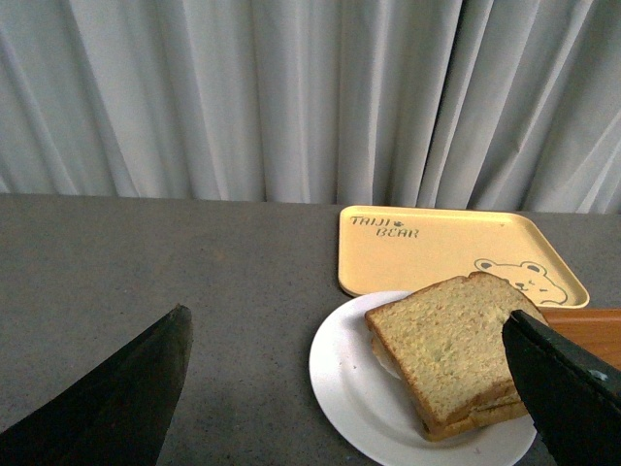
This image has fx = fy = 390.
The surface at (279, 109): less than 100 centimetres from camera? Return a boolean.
true

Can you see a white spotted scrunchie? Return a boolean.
false

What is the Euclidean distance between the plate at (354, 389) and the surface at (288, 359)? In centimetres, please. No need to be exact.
8

